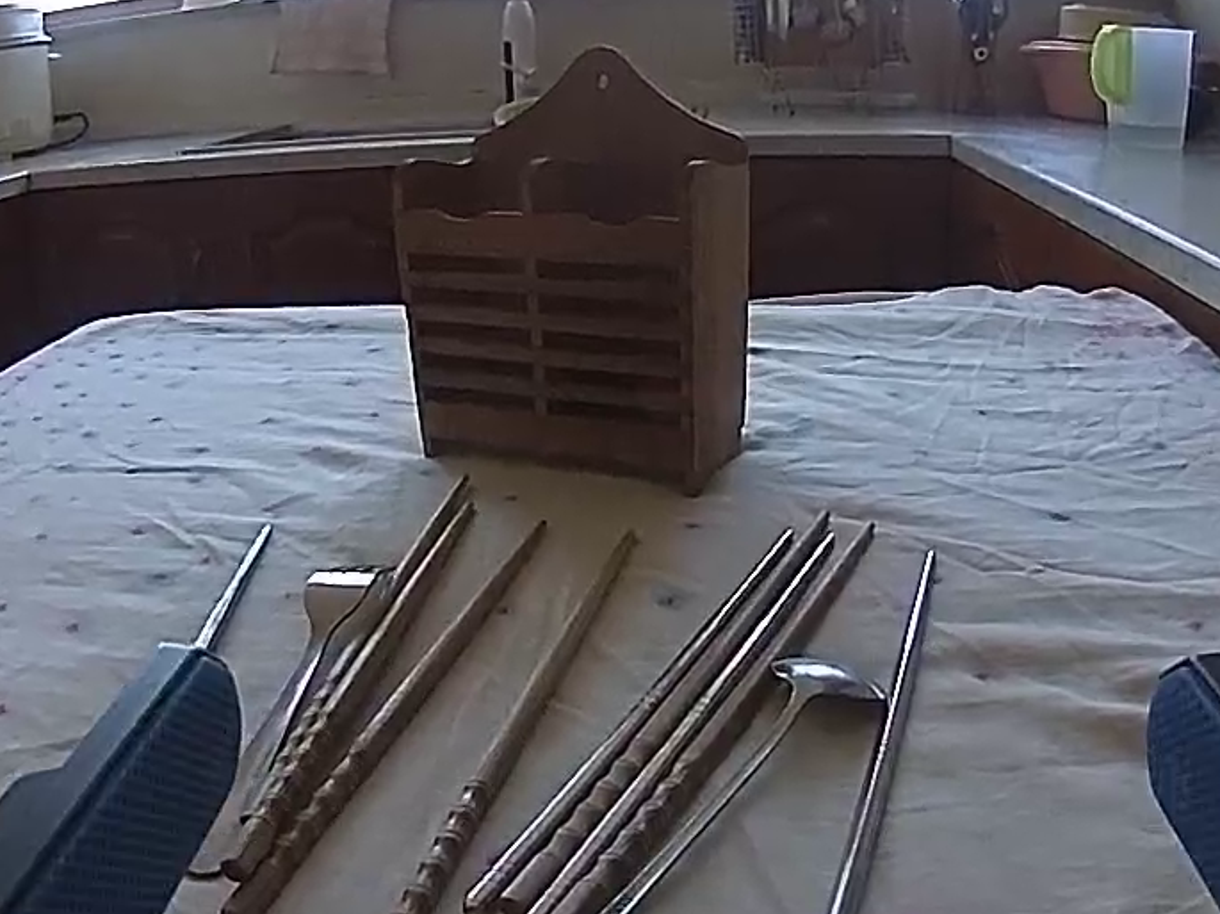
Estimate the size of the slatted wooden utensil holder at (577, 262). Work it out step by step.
Real size: about 19.1 cm
Opposite edges: (566, 465), (575, 60)
Size in the image = sqrt((575 - 566)^2 + (465 - 60)^2) = 405 px
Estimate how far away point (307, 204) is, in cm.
153.2
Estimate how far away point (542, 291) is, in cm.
47.0
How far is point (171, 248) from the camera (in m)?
1.55
